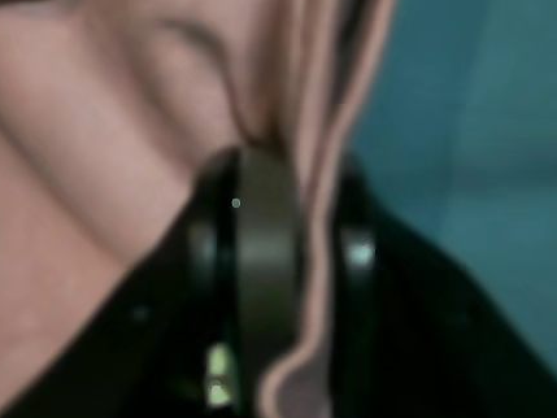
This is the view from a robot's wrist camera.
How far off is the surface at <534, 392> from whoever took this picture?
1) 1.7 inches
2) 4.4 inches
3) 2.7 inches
3

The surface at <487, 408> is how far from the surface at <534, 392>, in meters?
0.006 meters

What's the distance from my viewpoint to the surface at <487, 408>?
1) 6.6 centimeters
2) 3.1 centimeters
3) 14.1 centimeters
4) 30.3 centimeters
1

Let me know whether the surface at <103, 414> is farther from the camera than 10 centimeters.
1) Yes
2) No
2

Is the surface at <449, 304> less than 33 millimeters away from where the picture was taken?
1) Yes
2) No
2

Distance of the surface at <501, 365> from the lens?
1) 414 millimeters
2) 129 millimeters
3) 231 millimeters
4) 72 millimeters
4

